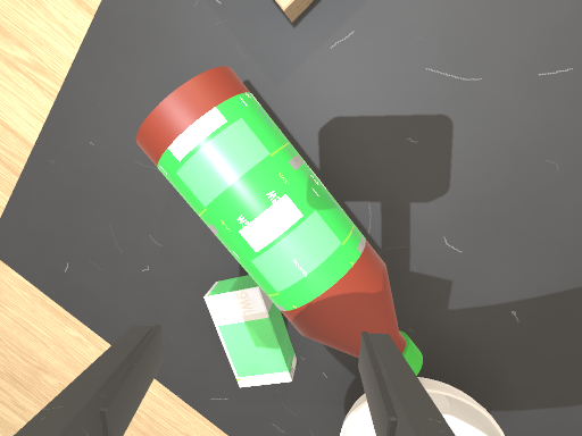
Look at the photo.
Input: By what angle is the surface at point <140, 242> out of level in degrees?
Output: 0
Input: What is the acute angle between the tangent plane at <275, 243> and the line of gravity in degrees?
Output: 84
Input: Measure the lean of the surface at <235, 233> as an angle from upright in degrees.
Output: 70
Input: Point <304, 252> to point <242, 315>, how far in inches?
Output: 3.3
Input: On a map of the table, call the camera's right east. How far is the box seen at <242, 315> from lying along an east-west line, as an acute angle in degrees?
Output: 73
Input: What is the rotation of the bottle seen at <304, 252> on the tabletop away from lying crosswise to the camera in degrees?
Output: 51
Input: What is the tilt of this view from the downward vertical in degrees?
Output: 20
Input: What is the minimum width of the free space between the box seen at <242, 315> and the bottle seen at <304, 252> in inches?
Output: 0.4
